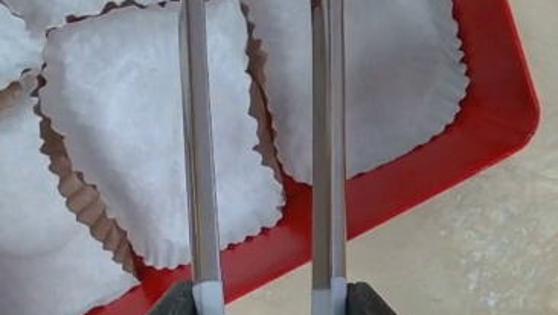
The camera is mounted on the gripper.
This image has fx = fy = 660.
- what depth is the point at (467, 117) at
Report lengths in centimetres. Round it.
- The point at (467, 117) appears at a camera distance of 24 cm.
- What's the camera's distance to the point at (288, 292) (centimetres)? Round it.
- The picture puts the point at (288, 292) at a depth of 27 cm.
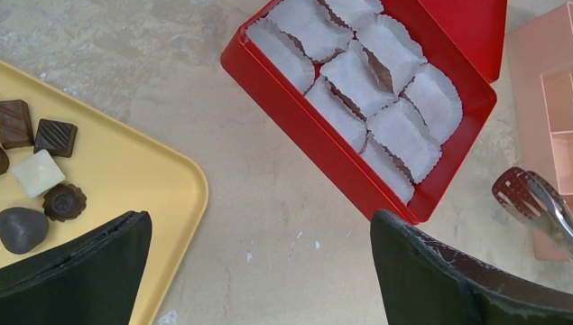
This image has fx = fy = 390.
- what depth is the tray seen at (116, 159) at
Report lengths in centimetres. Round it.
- The tray seen at (116, 159) appears at a camera distance of 32 cm.
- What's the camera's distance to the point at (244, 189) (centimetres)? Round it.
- The picture puts the point at (244, 189) at a depth of 36 cm.
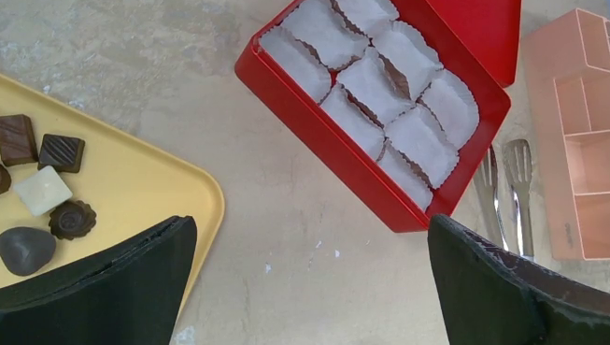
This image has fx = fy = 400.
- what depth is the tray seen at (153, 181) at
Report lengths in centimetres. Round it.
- The tray seen at (153, 181) appears at a camera distance of 34 cm.
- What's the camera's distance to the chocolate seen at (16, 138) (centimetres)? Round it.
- The picture puts the chocolate seen at (16, 138) at a depth of 29 cm.
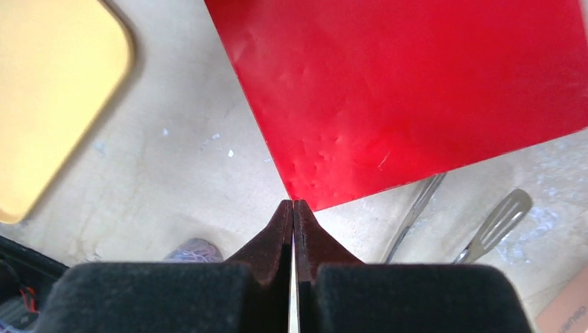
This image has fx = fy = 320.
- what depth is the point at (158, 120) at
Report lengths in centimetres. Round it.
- The point at (158, 120) appears at a camera distance of 32 cm.
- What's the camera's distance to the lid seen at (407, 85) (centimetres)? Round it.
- The picture puts the lid seen at (407, 85) at a depth of 20 cm.
